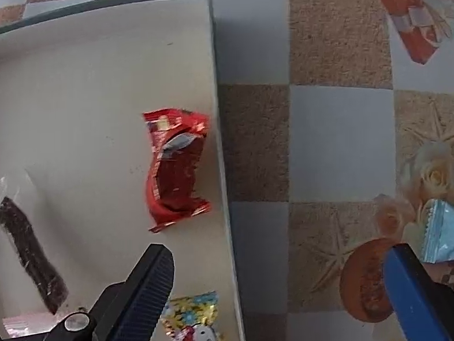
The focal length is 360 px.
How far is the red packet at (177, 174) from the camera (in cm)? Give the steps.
Actual size: about 5.6 cm
Endpoints: (175, 108), (179, 220)
Size in the image = sqrt((179 - 175)^2 + (220 - 108)^2) = 112 px
Depth = focal length * actual size / size in the image = 360 * 5.6 / 112 = 18.0 cm
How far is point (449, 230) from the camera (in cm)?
19.0
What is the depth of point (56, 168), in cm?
18.1
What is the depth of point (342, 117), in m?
0.201
